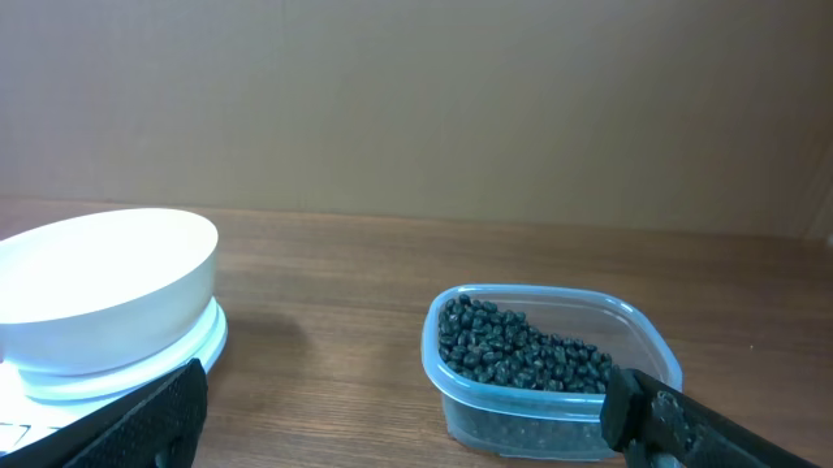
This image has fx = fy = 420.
Question: how far till the fingertips are even with the bowl at (108, 272)
Report lengths in centimeters.
Answer: 25.0

Question: 8.3 cm forward along the gripper axis — would that still leave it short of the scale at (47, 401)? Yes or no?
Answer: yes

Question: The scale at (47, 401) on the left side of the tool? Yes or no?
Answer: yes

Question: What vertical offset, in the gripper frame, lies between the scale at (47, 401) and the gripper's approach axis, in centimeters? Positive means up.
Answer: -14.8

Question: Lateral offset direction of the bowl at (108, 272) relative to the TCP: left or right?
Answer: left

